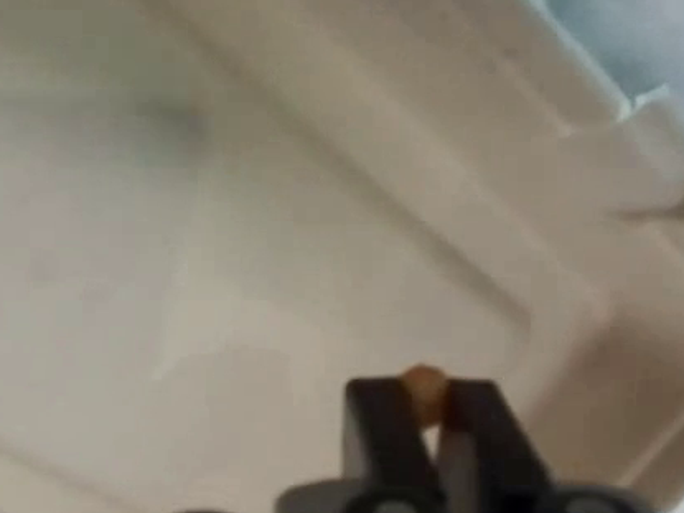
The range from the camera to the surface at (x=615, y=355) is 26.4 centimetres.
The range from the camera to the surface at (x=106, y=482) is 22.9 centimetres.
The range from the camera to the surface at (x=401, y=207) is 23.2 centimetres.
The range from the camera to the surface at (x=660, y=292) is 24.8 centimetres.
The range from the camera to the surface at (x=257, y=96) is 20.6 centimetres.
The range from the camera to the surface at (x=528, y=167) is 22.6 centimetres.
